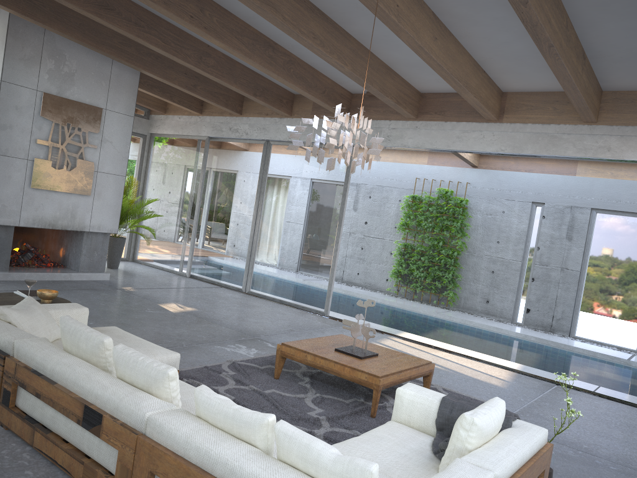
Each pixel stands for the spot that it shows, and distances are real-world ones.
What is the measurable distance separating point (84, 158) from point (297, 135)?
511cm

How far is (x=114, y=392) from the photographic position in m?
2.80

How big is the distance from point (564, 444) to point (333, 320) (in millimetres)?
4392

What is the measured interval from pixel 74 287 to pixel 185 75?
3.71 metres

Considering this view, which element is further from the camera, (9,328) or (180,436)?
(9,328)

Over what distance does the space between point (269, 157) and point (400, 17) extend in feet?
16.7

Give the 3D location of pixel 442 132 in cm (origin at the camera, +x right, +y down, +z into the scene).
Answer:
(172, -148, 764)

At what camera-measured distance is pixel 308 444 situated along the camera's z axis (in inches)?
88.2

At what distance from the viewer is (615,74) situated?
595 cm

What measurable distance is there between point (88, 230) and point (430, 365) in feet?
19.3

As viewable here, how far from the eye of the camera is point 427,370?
5153 mm

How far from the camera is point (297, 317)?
326 inches

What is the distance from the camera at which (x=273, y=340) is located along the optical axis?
6.61 m

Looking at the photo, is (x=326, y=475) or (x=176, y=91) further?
(x=176, y=91)

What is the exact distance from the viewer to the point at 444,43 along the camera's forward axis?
5655 mm

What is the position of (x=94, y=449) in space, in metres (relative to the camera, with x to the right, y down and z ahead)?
(-1.14, 1.07, 2.80)

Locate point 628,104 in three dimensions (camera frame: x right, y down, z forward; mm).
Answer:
(3533, -1528, 6286)

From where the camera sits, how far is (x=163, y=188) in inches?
444

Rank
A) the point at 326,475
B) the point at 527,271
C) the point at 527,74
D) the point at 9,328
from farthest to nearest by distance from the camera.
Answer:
the point at 527,271
the point at 527,74
the point at 9,328
the point at 326,475

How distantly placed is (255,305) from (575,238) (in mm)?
6253

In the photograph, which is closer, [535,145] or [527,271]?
[535,145]

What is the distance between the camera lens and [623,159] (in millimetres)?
6311

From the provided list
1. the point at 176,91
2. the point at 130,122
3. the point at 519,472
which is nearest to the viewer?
the point at 519,472
